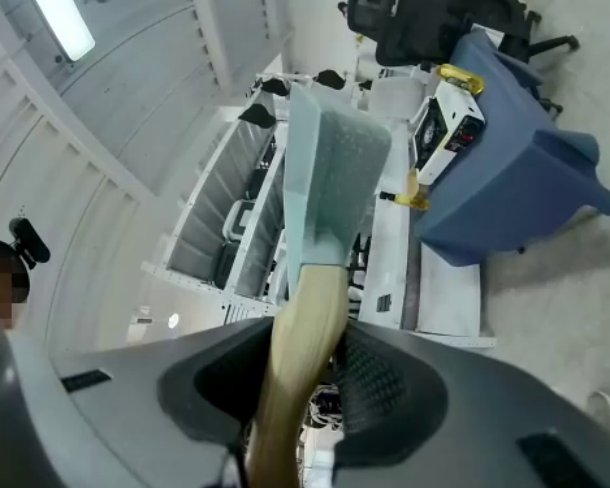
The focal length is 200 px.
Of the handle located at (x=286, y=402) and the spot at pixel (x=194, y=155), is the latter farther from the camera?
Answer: yes
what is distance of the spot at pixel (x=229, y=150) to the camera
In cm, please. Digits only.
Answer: 131
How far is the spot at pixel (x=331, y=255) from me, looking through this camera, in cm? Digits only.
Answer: 9
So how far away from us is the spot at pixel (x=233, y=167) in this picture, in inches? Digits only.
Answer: 57
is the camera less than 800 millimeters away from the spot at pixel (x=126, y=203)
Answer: no
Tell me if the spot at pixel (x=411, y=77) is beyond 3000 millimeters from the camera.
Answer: no
